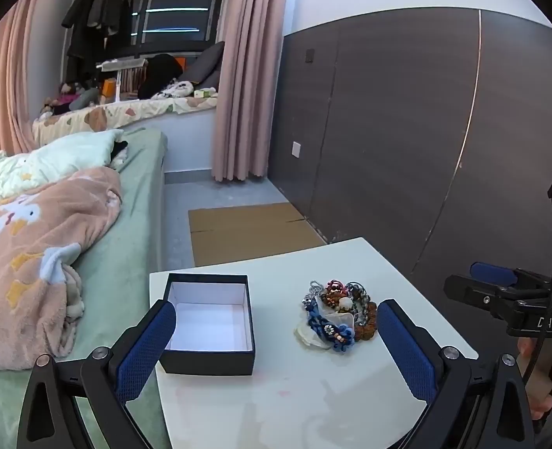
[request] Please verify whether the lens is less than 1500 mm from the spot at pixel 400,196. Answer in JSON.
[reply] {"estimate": true}
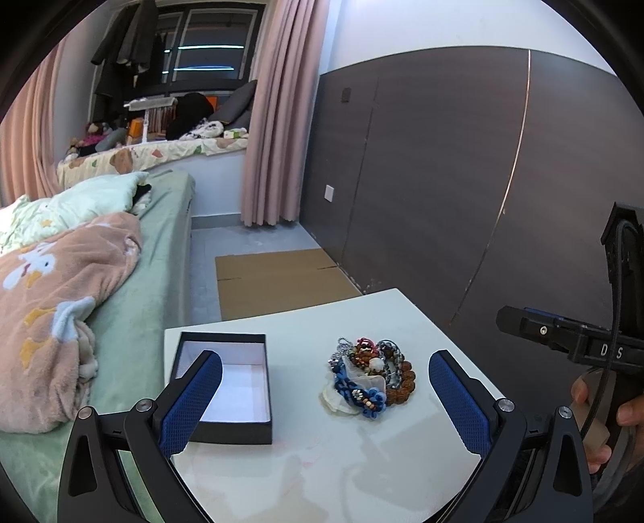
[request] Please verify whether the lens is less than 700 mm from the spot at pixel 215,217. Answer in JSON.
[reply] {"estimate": false}
